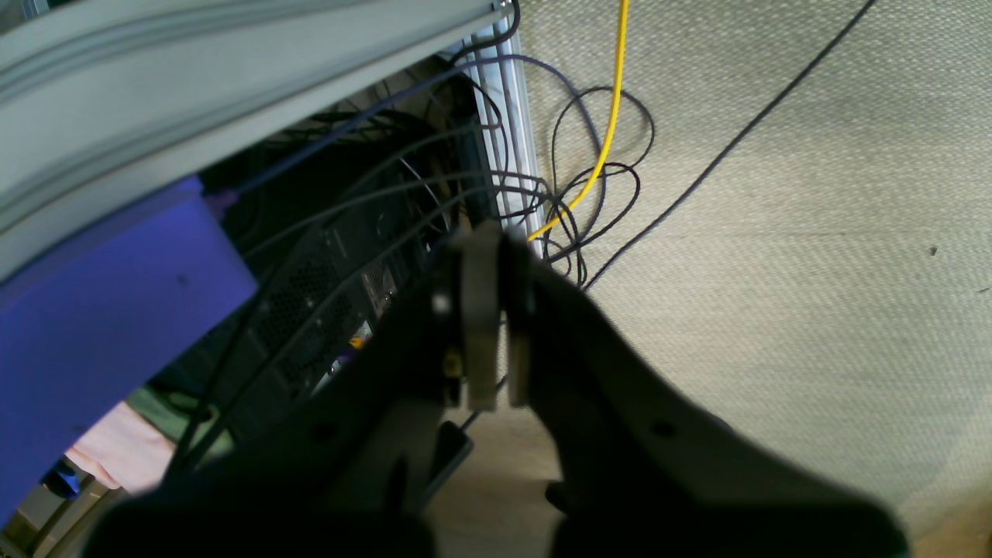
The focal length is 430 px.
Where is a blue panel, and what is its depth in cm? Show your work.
Location: (101, 309)
Edges: (23, 270), (133, 389)
Size in pixels = √((133 - 23)² + (389 - 270)²) = 162 px
Real size ≈ 3.9 cm
Depth = focal length · real size / size in pixels = 430 · 3.9 / 162 = 10.4 cm
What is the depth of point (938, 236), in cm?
49.8
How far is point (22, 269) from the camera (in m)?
0.101
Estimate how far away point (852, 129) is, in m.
0.455
